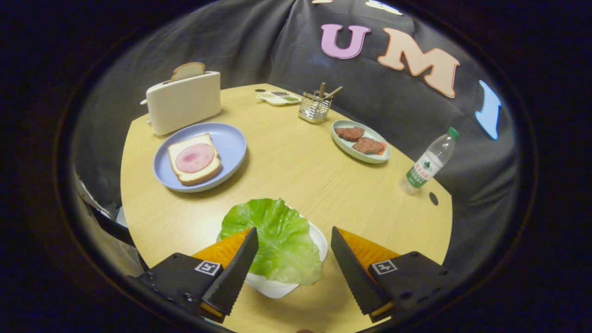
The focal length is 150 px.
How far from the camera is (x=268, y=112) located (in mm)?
479

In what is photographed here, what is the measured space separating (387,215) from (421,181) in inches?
5.55

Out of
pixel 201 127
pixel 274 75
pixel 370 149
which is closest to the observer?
pixel 201 127

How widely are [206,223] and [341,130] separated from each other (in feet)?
1.44

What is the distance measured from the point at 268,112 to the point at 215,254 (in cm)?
49.8

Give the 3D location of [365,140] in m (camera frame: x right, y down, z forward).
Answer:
(0.201, -0.113, 0.426)

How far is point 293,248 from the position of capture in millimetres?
179

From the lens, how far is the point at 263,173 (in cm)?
29.5

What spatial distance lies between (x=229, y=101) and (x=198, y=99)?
0.744 ft

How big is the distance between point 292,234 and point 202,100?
1.402 feet

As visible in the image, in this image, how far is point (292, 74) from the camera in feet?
2.46

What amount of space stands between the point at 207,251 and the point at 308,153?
12.50 inches

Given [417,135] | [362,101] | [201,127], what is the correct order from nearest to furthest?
[201,127]
[417,135]
[362,101]

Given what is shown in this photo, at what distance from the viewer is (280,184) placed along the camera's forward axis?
284mm

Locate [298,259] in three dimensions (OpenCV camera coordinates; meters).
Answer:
(-0.003, 0.130, 0.167)

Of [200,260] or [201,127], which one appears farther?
[201,127]

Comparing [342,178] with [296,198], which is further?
[342,178]

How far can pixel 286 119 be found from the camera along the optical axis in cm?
45.9

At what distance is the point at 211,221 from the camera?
202mm

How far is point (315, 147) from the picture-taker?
1.266ft

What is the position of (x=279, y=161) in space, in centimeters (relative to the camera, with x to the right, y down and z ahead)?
(-4.5, -2.7, 32.6)

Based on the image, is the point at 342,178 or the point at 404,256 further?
the point at 342,178

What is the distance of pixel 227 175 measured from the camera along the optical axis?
0.24 meters
